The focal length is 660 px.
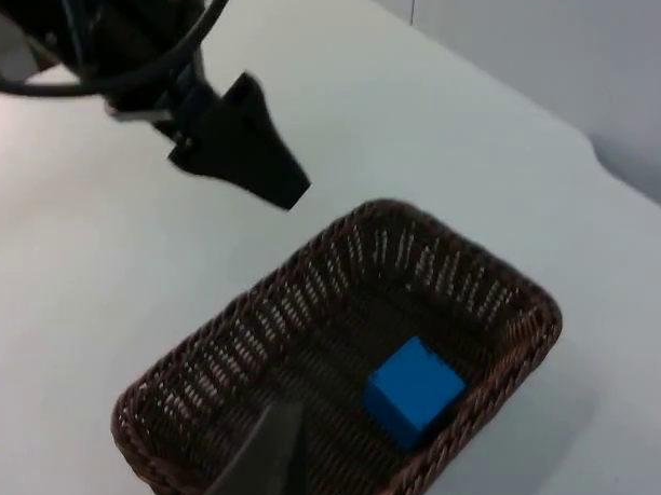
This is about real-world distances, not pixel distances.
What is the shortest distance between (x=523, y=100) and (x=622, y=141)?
12.1 cm

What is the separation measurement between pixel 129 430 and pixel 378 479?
17.5cm

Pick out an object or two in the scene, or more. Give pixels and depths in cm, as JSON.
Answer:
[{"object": "cube", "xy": [416, 387], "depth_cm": 44.9}, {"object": "basket", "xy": [204, 358], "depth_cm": 47.8}]

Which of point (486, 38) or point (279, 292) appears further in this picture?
point (486, 38)

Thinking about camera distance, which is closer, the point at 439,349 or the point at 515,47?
the point at 439,349

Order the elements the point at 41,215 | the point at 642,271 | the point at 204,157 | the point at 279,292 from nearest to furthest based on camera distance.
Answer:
the point at 204,157 → the point at 279,292 → the point at 642,271 → the point at 41,215

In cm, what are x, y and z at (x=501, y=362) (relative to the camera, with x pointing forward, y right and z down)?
(49.4, 12.9, 8.7)

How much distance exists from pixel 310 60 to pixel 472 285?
0.394 metres

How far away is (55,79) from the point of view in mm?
775

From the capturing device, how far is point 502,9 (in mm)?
715

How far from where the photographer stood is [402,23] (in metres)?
0.848

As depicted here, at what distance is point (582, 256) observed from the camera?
0.606 metres

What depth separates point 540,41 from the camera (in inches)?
27.44

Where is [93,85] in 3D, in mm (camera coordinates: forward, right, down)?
(305, -108, -74)

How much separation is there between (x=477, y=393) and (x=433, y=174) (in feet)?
0.943

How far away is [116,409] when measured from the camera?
0.439 m

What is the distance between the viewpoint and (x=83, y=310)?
0.570 meters

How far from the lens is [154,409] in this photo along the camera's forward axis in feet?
1.504
